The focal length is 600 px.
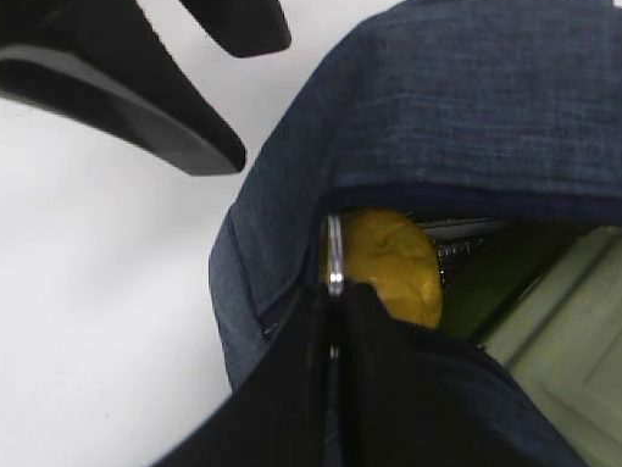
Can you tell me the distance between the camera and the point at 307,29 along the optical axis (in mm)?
425

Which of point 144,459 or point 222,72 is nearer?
point 144,459

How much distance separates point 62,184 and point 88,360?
10.1cm

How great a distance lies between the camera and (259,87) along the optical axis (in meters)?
0.393

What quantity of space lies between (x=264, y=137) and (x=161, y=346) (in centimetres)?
14.4

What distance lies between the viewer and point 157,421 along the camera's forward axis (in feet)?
0.957

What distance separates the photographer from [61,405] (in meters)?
0.289

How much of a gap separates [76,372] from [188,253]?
7.9cm

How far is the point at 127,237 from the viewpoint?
1.086ft

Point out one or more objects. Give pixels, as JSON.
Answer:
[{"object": "lunch box", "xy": [620, 359]}, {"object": "yellow pear", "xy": [395, 262]}, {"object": "bag", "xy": [498, 92]}, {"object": "cucumber", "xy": [490, 288]}]

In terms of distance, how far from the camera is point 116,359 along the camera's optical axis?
302mm

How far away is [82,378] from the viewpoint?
0.295 metres

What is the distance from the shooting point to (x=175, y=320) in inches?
12.38

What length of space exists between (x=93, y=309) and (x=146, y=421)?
6.3cm

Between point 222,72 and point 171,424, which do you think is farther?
point 222,72

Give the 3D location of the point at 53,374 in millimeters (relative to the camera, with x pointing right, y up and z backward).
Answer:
(-121, -66, -294)

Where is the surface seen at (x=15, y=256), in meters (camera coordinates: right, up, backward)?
(-0.151, -0.011, -0.317)
